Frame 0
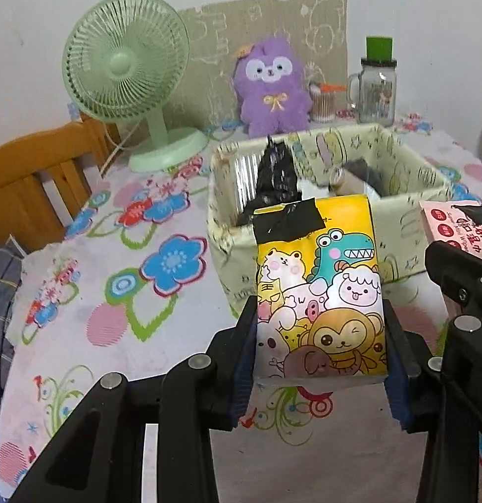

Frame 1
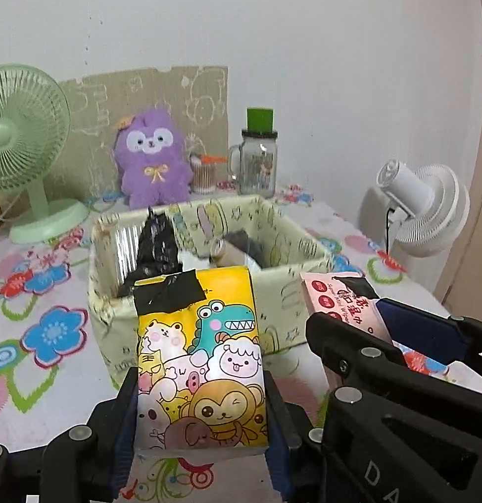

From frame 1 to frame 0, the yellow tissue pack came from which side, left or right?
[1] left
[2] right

1

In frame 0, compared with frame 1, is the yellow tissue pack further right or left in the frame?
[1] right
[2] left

1

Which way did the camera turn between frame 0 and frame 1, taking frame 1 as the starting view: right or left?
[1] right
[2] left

2

